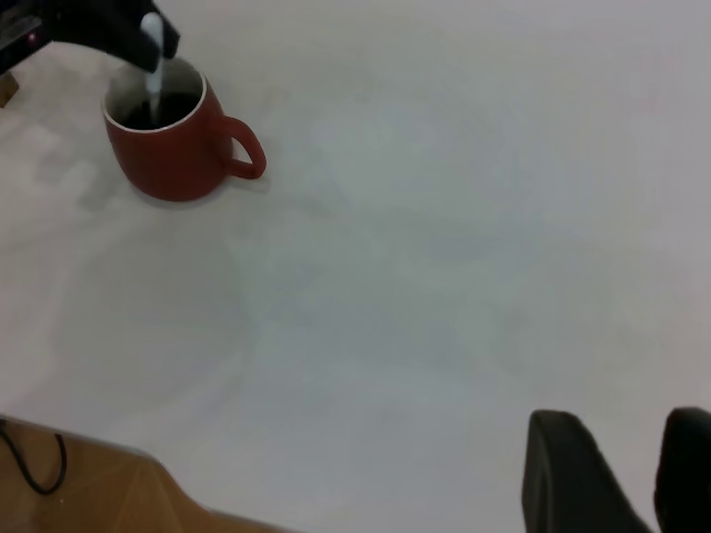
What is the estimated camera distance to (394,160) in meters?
0.59

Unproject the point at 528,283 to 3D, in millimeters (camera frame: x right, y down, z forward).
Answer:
(140, 9, 532)

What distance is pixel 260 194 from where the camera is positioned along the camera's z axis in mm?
576

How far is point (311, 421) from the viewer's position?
47.7 centimetres

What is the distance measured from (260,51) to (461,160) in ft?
0.75

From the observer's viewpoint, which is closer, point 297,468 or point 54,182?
point 297,468

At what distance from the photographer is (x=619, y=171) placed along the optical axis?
0.59 m

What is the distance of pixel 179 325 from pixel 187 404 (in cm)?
6.4

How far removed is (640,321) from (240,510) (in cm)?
32.2

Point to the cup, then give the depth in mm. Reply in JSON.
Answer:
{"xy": [168, 150], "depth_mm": 512}

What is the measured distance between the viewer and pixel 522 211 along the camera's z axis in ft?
1.86

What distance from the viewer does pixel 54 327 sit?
1.689 ft

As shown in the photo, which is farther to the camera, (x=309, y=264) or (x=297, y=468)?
(x=309, y=264)

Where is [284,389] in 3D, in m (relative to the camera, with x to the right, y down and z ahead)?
(-0.047, 0.085, 0.489)

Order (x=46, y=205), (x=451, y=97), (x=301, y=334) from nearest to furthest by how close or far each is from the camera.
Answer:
(x=301, y=334)
(x=46, y=205)
(x=451, y=97)

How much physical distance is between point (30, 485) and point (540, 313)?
1.25m

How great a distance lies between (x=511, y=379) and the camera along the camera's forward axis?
0.49 metres

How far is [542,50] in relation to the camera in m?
0.66
